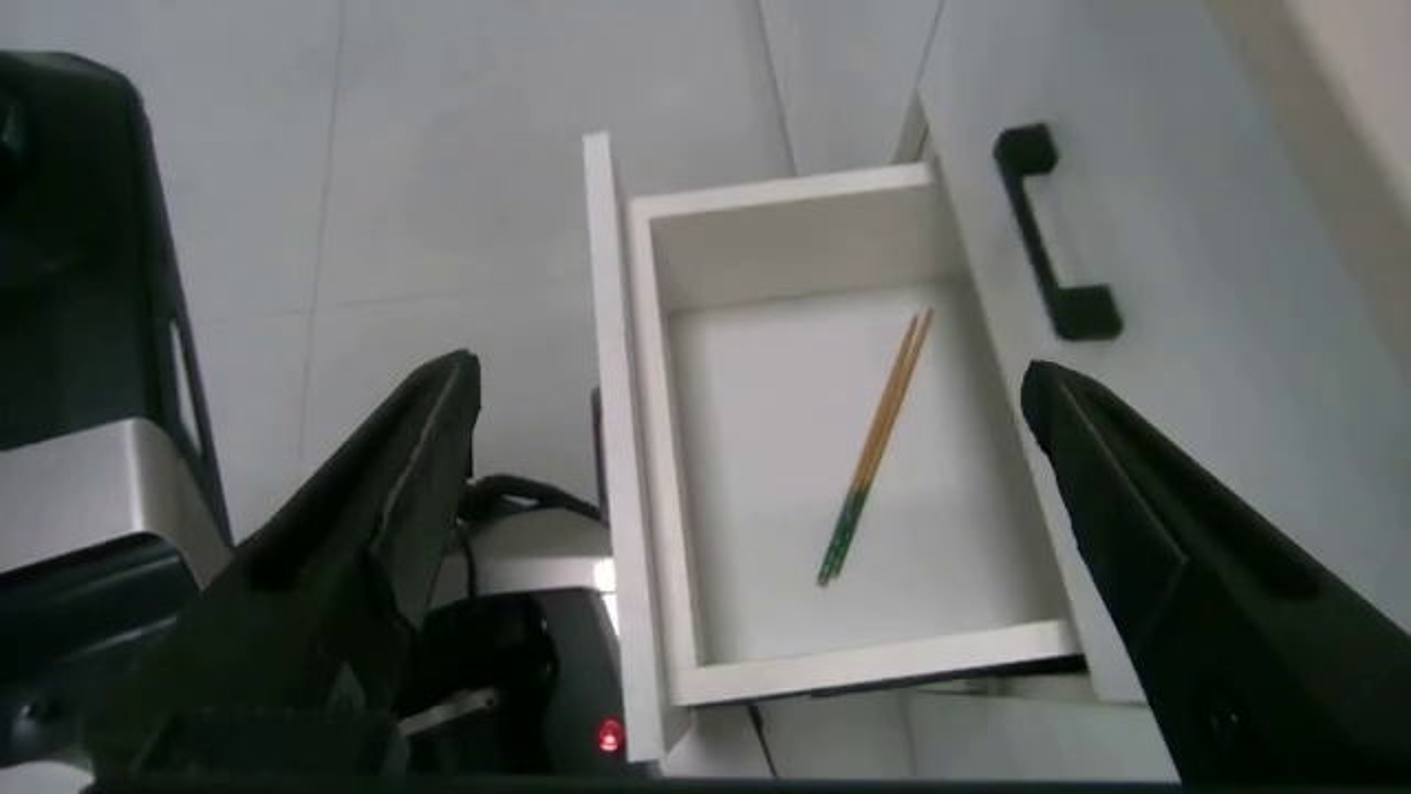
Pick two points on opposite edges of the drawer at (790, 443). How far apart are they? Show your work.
Physical size ≈ 30.9 cm
Edges: (729, 189), (850, 686)
Apparent size = √((850 − 729)² + (686 − 189)²) = 512 px
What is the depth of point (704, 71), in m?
1.113
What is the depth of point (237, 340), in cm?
105.3
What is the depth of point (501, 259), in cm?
104.8
